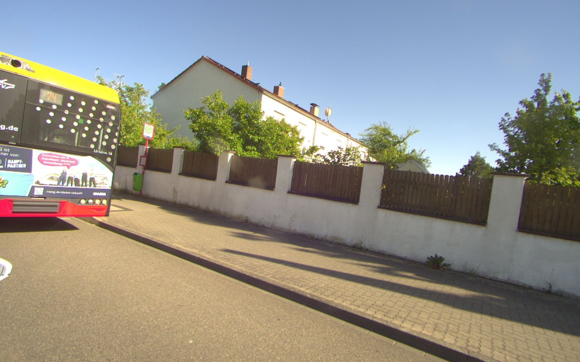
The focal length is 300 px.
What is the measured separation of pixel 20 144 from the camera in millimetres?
4926

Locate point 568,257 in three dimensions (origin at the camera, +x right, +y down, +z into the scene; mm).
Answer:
(4865, 1160, 5225)

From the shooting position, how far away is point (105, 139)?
22.4 feet

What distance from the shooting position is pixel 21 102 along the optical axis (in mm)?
4904

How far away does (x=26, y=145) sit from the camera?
5036 mm

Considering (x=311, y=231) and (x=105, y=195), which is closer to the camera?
(x=105, y=195)

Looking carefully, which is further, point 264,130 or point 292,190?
point 264,130

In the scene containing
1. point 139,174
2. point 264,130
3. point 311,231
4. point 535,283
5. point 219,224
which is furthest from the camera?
point 139,174

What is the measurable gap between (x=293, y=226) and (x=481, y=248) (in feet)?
14.7

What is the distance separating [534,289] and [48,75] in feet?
30.9

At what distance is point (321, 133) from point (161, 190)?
13047 mm

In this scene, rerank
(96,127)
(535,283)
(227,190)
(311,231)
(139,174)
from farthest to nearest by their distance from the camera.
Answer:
(139,174) > (227,190) > (311,231) > (96,127) > (535,283)

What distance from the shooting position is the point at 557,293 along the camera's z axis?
17.3ft

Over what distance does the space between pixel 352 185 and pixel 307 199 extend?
4.31ft

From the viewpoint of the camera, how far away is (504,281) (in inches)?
224

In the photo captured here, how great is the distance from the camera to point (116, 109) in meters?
6.22

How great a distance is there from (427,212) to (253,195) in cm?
503

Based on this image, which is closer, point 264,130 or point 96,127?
point 96,127

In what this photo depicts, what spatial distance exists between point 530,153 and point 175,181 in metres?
11.0

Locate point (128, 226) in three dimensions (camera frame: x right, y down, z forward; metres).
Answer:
(-4.03, 0.88, 7.36)

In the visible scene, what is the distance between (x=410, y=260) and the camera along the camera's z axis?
21.8 ft

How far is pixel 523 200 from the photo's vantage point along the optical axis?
5.63 m

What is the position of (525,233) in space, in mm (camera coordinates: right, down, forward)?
(4341, 783, 5526)
